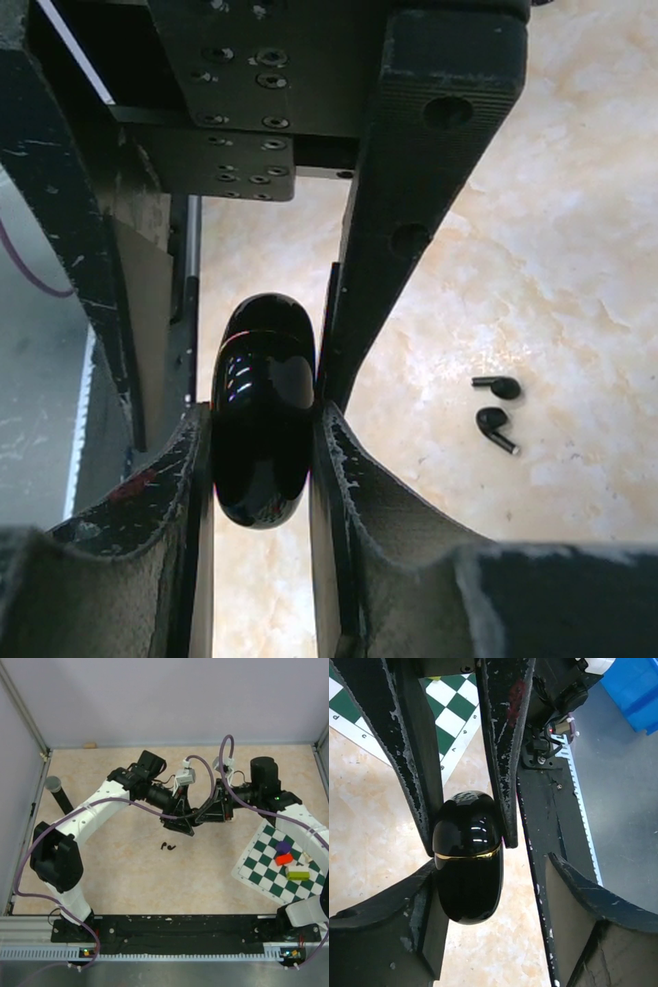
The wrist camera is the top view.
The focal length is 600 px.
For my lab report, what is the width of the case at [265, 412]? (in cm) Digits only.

2.2

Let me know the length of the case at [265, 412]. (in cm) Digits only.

5.5

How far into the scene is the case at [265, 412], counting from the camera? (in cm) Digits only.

12.3

